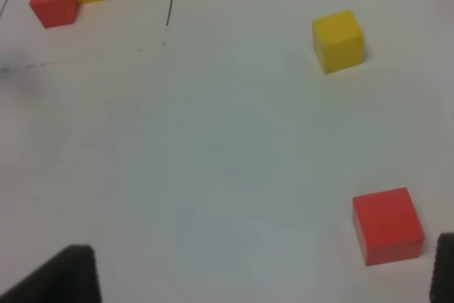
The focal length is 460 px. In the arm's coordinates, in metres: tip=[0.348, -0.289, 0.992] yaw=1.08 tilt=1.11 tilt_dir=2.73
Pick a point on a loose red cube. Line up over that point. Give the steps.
Loose red cube: pixel (388, 224)
Where the gripper would land: below the picture
Offset right in the picture ~ 0.074 m
Offset up in the picture ~ 0.103 m
Picture right, in the arm's axes = (cos(yaw), sin(yaw)) = (cos(1.08), sin(1.08)) = (0.471, 0.882)
Picture up, in the arm's axes = (-sin(yaw), cos(yaw)) = (-0.882, 0.471)
Move = offset right * picture right + offset up * picture up = 0.074 * (0.471, 0.882) + 0.103 * (-0.882, 0.471) = (-0.056, 0.114) m
Target = tip + move = (0.348, -0.289) + (-0.056, 0.114) = (0.292, -0.175) m
Distance to move = sqrt((-0.056)**2 + 0.114**2) = 0.127 m
Lined up before moving (within 0.02 m)? 0.127 >= 0.02, so no
